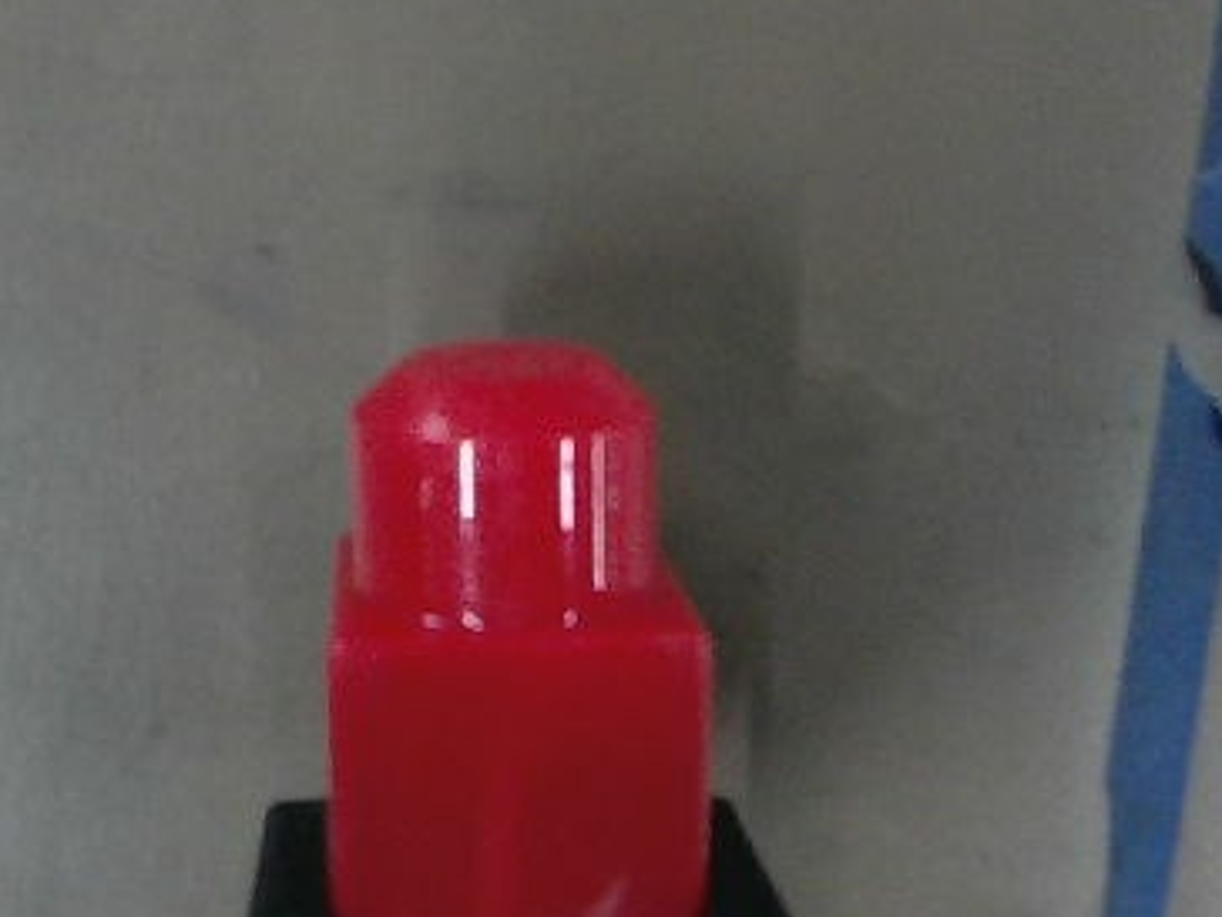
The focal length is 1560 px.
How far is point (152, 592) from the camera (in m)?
0.172
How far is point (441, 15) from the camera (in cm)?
16.3
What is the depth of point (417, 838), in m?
0.130
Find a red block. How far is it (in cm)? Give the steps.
Pixel: (522, 653)
Edge pixels: (334, 705), (706, 705)
Apparent span = 706 − 334 = 372 px
Physical span ≈ 3.1 cm
Depth = focal length × physical span ÷ apparent span = 1560 × 3.1 ÷ 372 = 13.0 cm
